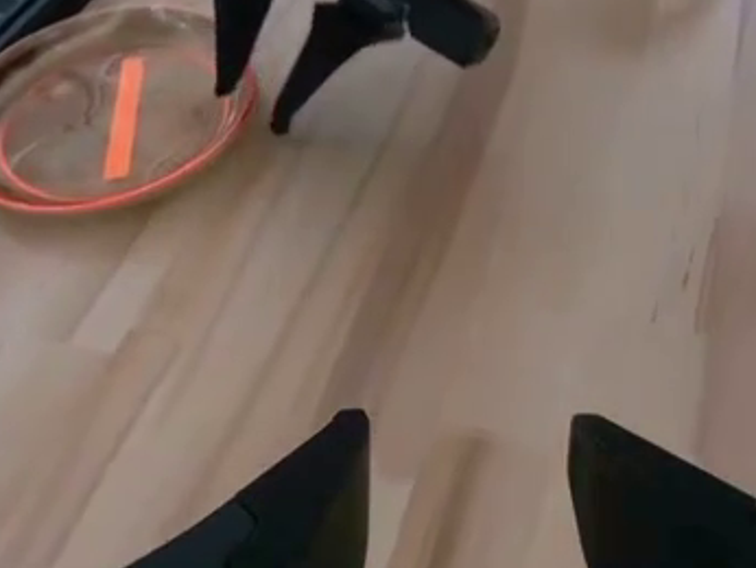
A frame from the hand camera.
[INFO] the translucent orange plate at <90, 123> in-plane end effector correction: left: 18.0 cm, up: 3.2 cm
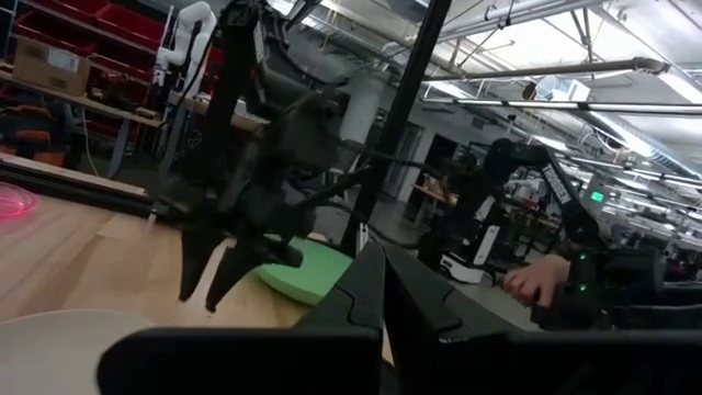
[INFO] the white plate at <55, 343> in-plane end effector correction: left: 28.2 cm, down: 17.5 cm
